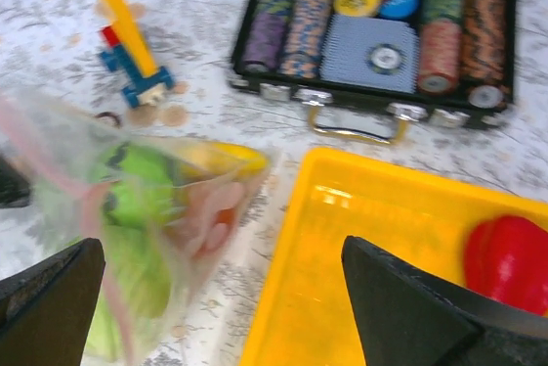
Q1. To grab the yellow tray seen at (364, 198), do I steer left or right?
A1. Right.

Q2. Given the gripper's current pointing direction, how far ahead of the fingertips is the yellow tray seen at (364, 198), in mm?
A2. 196 mm.

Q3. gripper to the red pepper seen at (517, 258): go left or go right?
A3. Right.

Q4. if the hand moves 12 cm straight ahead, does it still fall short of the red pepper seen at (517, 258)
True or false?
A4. False.

